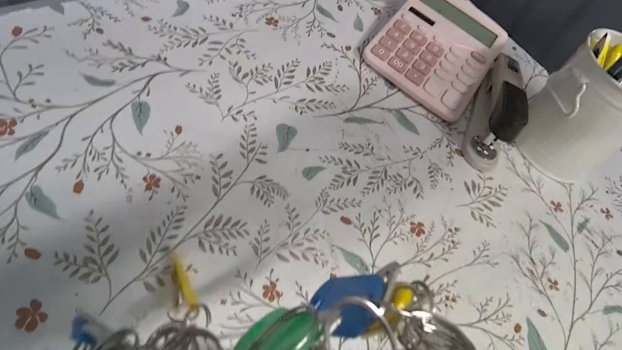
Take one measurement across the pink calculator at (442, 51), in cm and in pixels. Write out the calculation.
Physical size ≈ 11.7 cm
Edges: (394, 15), (481, 80)
Size in the image = √((481 - 394)² + (80 - 15)²) = 109 px
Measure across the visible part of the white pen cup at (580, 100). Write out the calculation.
Physical size ≈ 8.9 cm
Edges: (556, 71), (619, 147)
Size in the image = √((619 - 556)² + (147 - 71)²) = 99 px
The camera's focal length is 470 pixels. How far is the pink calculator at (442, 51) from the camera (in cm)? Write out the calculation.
Depth = focal length · physical size / size in the image = 470 · 11.7 / 109 = 50.4 cm
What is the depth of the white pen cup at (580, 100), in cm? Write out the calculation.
Depth = focal length · physical size / size in the image = 470 · 8.9 / 99 = 42.3 cm
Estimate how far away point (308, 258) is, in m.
0.342
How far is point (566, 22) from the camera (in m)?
0.613
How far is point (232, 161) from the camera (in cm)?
37.1
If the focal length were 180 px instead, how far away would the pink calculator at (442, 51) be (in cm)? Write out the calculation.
Depth = focal length · physical size / size in the image = 180 · 11.7 / 109 = 19.3 cm
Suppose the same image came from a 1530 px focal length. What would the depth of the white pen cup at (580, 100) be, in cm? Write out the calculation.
Depth = focal length · physical size / size in the image = 1530 · 8.9 / 99 = 137.5 cm
